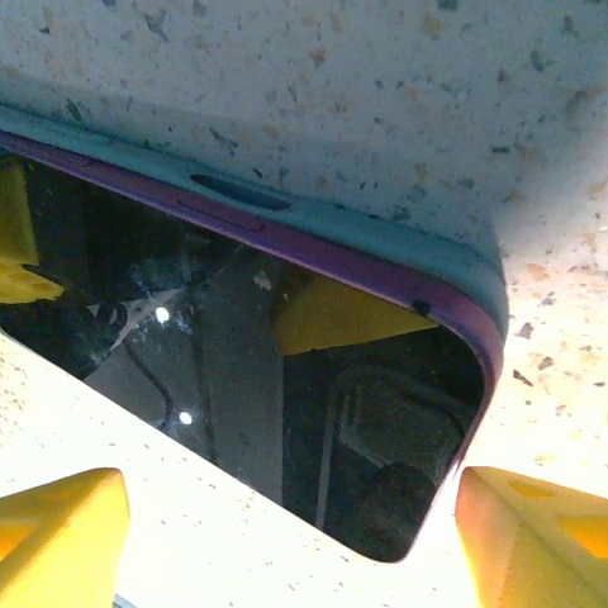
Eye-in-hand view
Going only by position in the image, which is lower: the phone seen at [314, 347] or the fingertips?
The fingertips.

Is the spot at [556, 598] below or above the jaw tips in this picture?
Below.

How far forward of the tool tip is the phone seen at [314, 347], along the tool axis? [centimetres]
Approximately 0.8 centimetres.

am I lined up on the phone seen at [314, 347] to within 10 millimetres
No.

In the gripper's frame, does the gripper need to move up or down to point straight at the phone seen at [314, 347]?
Up.

